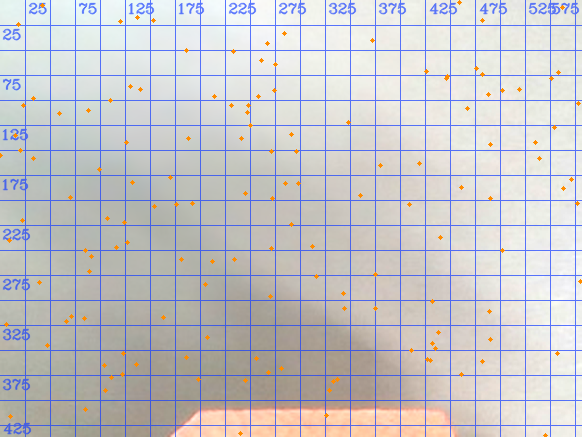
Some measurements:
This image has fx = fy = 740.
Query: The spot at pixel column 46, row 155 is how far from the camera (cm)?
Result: 24.1 cm
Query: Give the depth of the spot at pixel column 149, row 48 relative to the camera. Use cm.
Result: 23.5 cm
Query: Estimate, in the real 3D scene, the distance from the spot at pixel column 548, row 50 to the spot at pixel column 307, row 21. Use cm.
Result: 7.0 cm
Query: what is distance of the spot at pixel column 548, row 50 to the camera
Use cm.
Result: 20.6 cm
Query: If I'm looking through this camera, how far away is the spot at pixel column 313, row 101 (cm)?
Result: 22.1 cm
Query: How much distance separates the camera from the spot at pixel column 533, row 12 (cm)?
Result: 20.7 cm
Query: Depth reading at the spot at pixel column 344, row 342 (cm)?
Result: 21.5 cm
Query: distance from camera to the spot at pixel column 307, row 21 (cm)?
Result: 22.3 cm
